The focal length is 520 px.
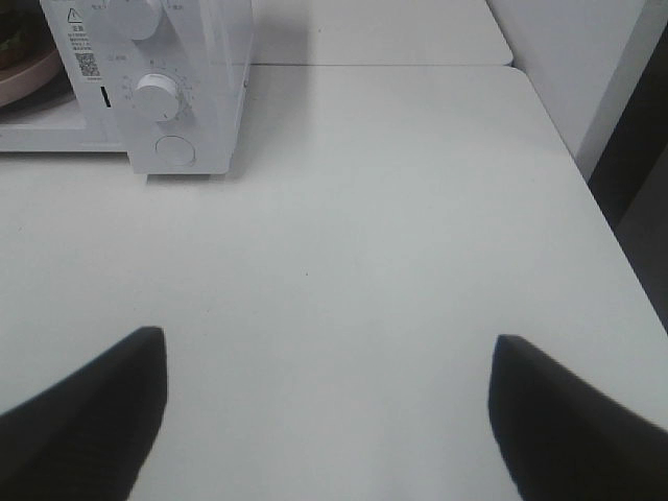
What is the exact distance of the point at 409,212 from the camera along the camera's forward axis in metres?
0.496

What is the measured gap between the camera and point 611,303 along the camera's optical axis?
16.73 inches

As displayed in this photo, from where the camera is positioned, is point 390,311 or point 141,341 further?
point 390,311

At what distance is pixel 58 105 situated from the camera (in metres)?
0.540

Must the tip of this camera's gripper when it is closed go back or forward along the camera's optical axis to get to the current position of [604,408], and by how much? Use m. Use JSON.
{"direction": "back", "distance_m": 0.029}

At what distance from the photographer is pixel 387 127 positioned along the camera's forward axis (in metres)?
0.592

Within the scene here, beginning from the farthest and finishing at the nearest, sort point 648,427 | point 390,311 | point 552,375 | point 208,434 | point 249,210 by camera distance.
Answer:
point 249,210
point 390,311
point 208,434
point 552,375
point 648,427

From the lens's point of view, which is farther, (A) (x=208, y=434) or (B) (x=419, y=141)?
(B) (x=419, y=141)

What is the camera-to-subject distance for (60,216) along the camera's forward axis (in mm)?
490

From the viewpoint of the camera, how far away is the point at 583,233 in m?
0.479

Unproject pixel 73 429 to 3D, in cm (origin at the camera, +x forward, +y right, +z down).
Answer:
(8.1, -4.0, 3.0)

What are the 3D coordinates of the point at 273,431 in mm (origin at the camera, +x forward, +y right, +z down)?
(350, -41, 133)

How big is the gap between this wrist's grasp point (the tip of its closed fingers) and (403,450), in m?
0.250

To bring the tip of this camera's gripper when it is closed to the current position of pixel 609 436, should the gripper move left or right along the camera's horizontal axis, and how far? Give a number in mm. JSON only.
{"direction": "right", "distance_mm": 39}

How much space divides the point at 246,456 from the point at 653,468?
0.305 metres

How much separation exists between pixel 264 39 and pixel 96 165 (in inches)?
12.43

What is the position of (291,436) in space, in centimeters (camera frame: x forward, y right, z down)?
(34.8, -2.9, 13.6)

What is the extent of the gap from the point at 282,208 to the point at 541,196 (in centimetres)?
25.2

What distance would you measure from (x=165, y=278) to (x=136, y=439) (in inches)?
14.02

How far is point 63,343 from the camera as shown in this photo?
0.397 metres

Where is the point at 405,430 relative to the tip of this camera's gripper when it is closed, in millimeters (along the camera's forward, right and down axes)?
(234, 42, 94)

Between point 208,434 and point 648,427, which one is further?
point 208,434

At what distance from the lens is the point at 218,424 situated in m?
0.353

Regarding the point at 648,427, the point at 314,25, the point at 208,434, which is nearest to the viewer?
the point at 648,427

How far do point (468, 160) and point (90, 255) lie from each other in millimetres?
378

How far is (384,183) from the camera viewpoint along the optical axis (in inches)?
20.70

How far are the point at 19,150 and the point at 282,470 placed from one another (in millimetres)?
408
